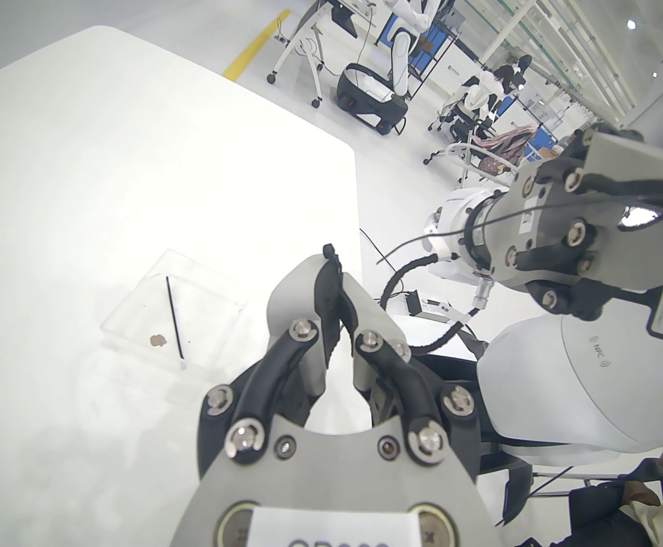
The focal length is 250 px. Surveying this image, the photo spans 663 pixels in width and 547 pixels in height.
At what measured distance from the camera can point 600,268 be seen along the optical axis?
8.9cm

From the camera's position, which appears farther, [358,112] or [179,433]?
[358,112]

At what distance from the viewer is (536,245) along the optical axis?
0.115 metres

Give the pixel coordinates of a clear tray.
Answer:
[130, 304]

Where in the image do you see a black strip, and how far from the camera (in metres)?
(173, 315), 0.248 metres

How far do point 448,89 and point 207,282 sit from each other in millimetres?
6179

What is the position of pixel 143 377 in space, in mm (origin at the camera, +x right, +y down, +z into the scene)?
(-174, 93, 213)

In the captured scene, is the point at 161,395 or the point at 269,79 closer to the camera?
the point at 161,395

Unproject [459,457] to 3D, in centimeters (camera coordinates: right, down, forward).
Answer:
(3.1, 4.7, 6.0)

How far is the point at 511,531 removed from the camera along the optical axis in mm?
1050

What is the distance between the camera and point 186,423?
211 millimetres

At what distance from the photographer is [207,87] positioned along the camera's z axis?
1.551 ft

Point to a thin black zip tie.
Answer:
(464, 231)

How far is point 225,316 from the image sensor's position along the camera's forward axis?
0.902 ft

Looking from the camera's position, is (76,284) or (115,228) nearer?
(76,284)

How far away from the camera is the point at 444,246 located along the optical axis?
187 millimetres

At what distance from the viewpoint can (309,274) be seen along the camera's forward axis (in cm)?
10.7

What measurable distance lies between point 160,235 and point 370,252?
1.256 metres

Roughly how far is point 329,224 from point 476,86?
3562 mm
